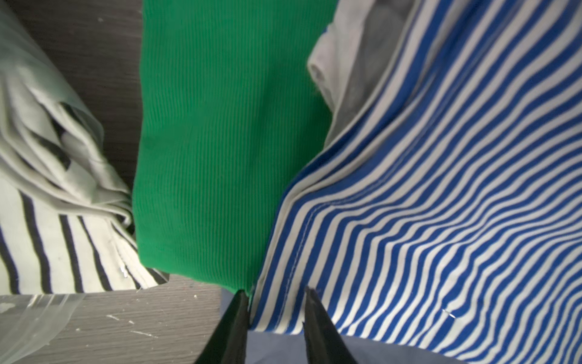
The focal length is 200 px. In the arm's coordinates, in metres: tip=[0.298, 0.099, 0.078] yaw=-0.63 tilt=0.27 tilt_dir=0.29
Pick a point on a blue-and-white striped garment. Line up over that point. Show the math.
Blue-and-white striped garment: at (429, 223)
Going straight down, the gripper lands at: (286, 299)
Error right in the image ≈ 0.073 m
Error up in the image ≈ 0.029 m
Image right, in the arm's axes = (cos(yaw), sin(yaw)) = (cos(-0.63), sin(-0.63)) = (0.808, -0.589)
Image up, in the arm's axes = (-sin(yaw), cos(yaw)) = (0.589, 0.808)
Move = error right * image right + error up * image up = 0.073 * (0.808, -0.589) + 0.029 * (0.589, 0.808) = (0.076, -0.020) m
Target = tip + move = (0.298, 0.099) + (0.076, -0.020) = (0.374, 0.079) m
Distance to move = sqrt(0.076^2 + (-0.020)^2) = 0.079 m
Lined up before the move (within 0.02 m)? 0.079 >= 0.02, so no
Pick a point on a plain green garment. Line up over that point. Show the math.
Plain green garment: at (237, 116)
Going straight down, the gripper lands at: (286, 299)
Error right in the image ≈ -0.020 m
Error up in the image ≈ 0.076 m
Image right, in the arm's axes = (cos(yaw), sin(yaw)) = (cos(-0.63), sin(-0.63)) = (0.808, -0.589)
Image up, in the arm's axes = (-sin(yaw), cos(yaw)) = (0.589, 0.808)
Move = error right * image right + error up * image up = -0.020 * (0.808, -0.589) + 0.076 * (0.589, 0.808) = (0.029, 0.073) m
Target = tip + move = (0.298, 0.099) + (0.029, 0.073) = (0.327, 0.172) m
Distance to move = sqrt(0.029^2 + 0.073^2) = 0.079 m
Lined up before the move (within 0.02 m)? 0.079 >= 0.02, so no
